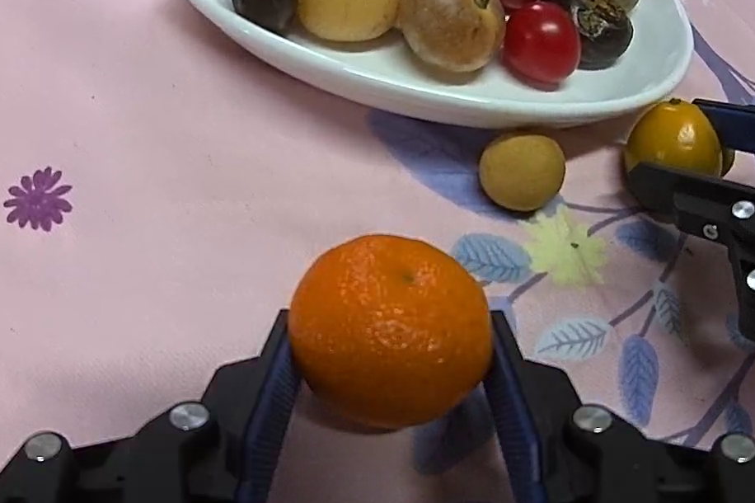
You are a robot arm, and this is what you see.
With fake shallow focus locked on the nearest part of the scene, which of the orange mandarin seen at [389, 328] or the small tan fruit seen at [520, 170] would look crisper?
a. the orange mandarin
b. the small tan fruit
a. the orange mandarin
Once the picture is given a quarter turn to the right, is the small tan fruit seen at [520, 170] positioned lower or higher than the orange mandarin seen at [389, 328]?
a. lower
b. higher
a. lower
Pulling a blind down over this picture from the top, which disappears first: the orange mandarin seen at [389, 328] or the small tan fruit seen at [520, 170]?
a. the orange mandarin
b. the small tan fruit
b. the small tan fruit
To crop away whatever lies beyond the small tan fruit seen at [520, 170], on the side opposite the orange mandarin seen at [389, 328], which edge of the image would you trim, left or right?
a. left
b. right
b. right
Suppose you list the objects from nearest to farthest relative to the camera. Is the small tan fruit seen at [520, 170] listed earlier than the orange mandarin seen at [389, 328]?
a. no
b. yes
a. no
